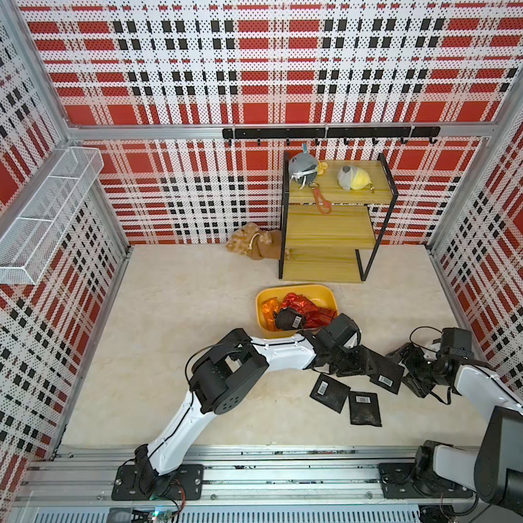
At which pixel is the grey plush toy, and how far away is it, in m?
(303, 167), 0.867 m
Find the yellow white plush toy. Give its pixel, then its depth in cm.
(350, 177), 86.6 cm
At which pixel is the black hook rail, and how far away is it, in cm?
(230, 132), 89.8 cm
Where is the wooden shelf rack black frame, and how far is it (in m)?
(333, 211), 0.847 m
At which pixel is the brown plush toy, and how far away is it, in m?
(259, 244), 1.111 m
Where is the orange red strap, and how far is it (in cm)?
(325, 206), 86.1 cm
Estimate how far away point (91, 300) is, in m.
1.074
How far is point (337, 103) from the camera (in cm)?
88.0
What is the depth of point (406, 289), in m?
1.113
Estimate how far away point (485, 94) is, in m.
0.865
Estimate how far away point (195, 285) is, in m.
1.133
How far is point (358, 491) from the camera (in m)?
0.743
